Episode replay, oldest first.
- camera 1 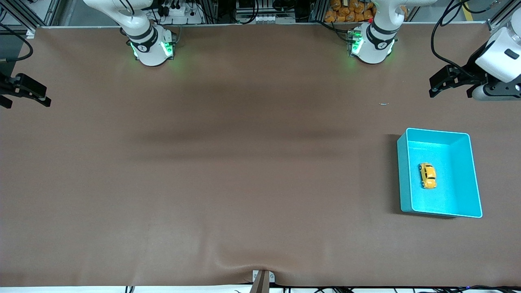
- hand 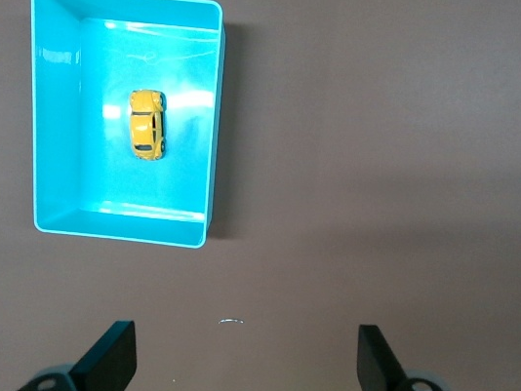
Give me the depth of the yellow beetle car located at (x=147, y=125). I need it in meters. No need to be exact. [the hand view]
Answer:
0.57m.
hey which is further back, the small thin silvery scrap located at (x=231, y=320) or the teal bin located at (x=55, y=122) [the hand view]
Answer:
The small thin silvery scrap.
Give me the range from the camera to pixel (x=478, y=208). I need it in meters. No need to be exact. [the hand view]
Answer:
0.60m.
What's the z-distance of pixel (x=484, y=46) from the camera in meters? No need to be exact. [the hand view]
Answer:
0.56m.
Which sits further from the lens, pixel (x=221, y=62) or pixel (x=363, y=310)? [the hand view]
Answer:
Pixel (x=363, y=310).
